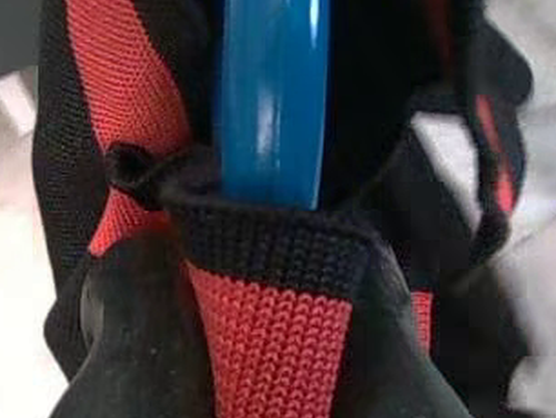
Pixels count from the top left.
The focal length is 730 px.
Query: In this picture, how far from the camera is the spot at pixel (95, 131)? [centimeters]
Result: 9.5 centimeters
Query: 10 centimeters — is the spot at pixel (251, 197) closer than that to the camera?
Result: yes
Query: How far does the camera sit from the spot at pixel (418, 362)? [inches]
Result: 2.5 inches
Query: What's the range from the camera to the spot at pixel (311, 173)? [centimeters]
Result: 6.4 centimeters
